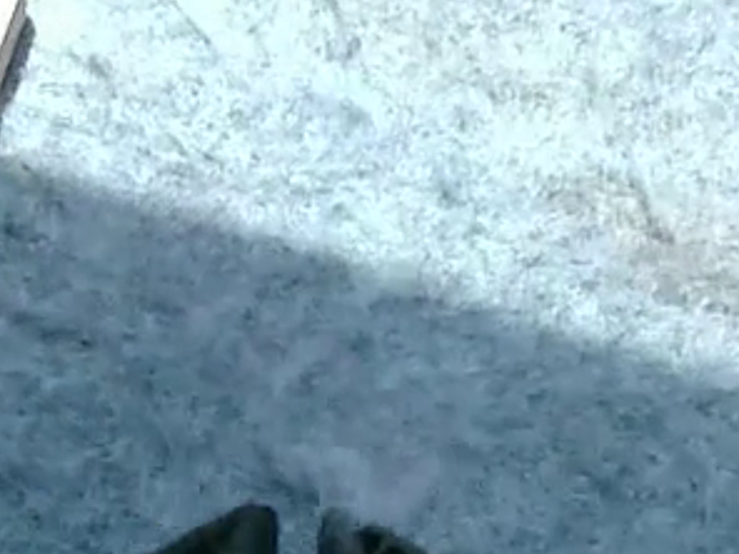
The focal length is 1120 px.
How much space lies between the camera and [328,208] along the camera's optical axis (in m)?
0.224

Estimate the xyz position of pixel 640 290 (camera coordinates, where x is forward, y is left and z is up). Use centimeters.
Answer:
(22.9, -5.5, -0.3)

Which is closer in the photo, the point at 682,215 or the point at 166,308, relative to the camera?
the point at 166,308

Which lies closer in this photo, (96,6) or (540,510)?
(540,510)

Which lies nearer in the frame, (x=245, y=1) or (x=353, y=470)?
(x=353, y=470)

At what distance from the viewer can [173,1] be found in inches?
9.20

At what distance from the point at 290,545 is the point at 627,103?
0.118 meters

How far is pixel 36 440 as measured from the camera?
19.9 cm

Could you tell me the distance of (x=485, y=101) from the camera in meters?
0.238

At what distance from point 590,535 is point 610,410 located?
0.081 ft

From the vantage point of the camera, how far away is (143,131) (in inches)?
8.79

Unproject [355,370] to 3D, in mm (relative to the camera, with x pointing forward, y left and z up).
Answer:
(213, 3, -18)

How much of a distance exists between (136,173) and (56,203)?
1.6 cm

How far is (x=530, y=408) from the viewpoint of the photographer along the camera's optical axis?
216mm

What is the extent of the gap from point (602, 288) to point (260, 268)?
0.226 ft

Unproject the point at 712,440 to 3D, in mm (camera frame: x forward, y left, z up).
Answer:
(220, -67, -32)

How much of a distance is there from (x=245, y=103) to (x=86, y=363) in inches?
2.45

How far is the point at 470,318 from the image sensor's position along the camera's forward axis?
221 millimetres

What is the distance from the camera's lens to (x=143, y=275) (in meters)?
0.213

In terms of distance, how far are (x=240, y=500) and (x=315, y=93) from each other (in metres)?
0.085

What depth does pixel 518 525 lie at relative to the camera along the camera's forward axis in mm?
208
